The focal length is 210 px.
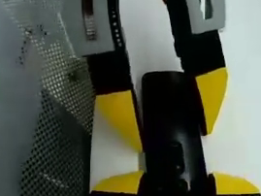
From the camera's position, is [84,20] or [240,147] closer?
[84,20]

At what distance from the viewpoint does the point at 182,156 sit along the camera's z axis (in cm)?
12.0

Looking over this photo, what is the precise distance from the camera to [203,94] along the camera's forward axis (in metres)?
0.12

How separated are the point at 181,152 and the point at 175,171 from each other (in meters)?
0.01

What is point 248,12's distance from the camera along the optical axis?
0.627 ft

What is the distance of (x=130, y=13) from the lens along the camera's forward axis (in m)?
0.22

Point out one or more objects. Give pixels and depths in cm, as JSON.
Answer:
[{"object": "remote control", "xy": [172, 165], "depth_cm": 11.8}]

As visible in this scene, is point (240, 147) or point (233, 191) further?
point (240, 147)

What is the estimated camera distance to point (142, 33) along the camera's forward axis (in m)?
0.20

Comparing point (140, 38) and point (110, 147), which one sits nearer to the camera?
point (110, 147)

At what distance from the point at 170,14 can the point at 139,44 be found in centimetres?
7.8

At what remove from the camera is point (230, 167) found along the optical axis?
12.4 cm

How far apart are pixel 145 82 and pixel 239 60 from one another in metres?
0.09

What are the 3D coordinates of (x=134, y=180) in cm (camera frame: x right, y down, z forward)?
(0.0, 4.3, 10.0)

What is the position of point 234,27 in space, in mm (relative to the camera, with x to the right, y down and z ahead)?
(106, -72, 183)

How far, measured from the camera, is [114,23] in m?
0.11

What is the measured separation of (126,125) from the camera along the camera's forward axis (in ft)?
0.41

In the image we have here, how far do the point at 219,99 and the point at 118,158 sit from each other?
0.267 ft
